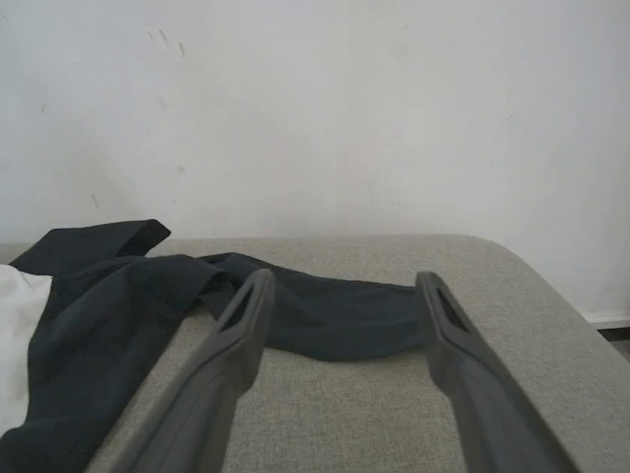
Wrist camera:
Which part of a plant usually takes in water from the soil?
The roots.
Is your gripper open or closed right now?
It is open.
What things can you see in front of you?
I see dark fabric, a piece of white cloth, a greyish-beige fabric-like surface, a white wall and two gripper fingers.
How far is point (373, 364) away from the white wall near (349, 100)? Answer in a sentence.
The 3D distance between point (373, 364) and the white wall near (349, 100) comes to 32.7 cm.
Judging by depth only, is the white wall near (349, 100) nearer to the viewer than point (265, 392)?
No.
Find the real distance, not the image one, between point (220, 19) and the point near (317, 325). Answer in a sentence.
Measured point to point, point (220, 19) and the point near (317, 325) are 34.8 cm apart.
Answer this for the image: point (220, 19) closer to the camera than the point near (317, 325)?
No.
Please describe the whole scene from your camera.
A dark piece of cloth, possibly a garment, lies spread across a greyish-beige surface, with some white fabric at the left edge. A pale wall with a few marks on it rises behind the surface. Two dark gripper fingers reach in from the bottom of the view.
